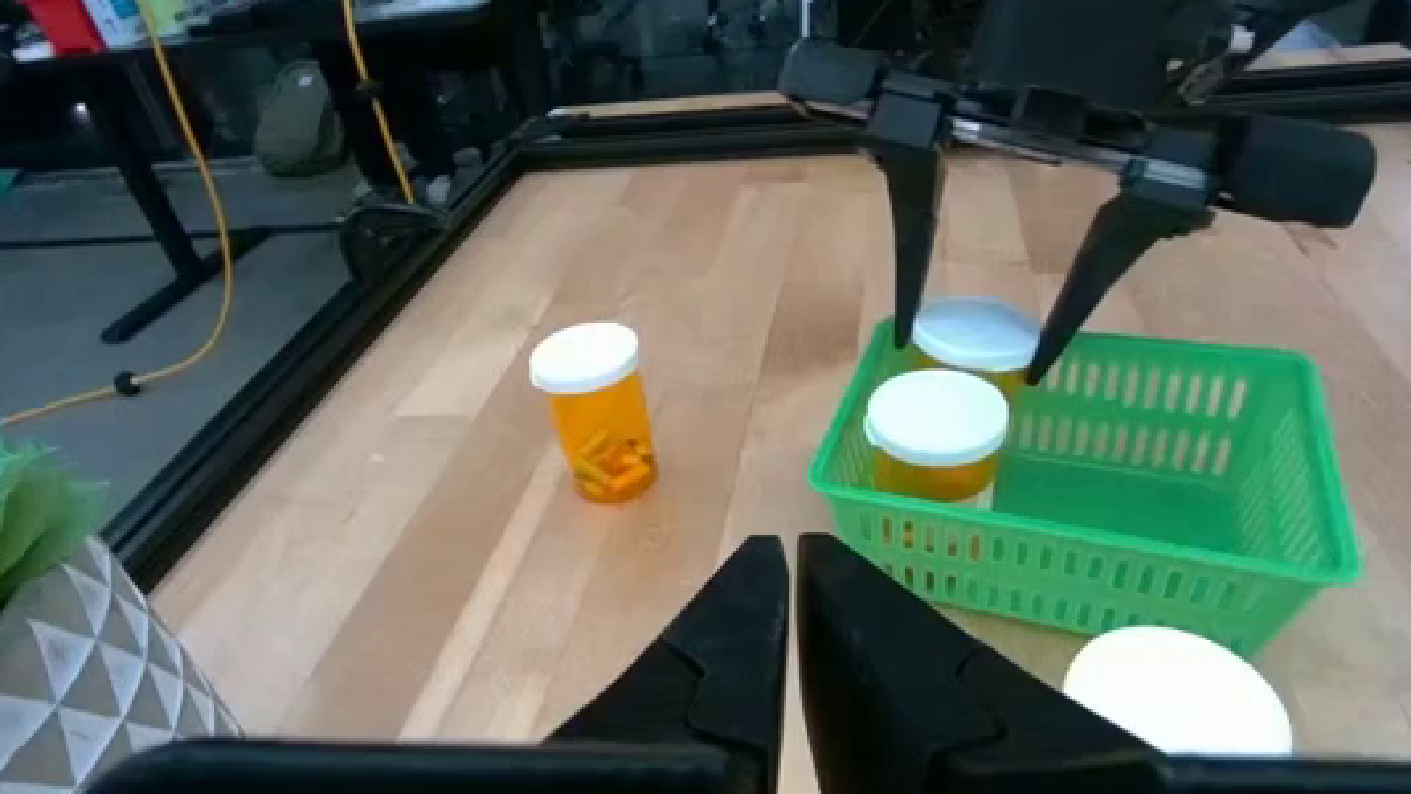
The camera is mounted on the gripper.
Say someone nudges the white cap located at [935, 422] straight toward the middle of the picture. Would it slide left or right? Left
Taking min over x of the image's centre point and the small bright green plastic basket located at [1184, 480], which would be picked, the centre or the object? The centre
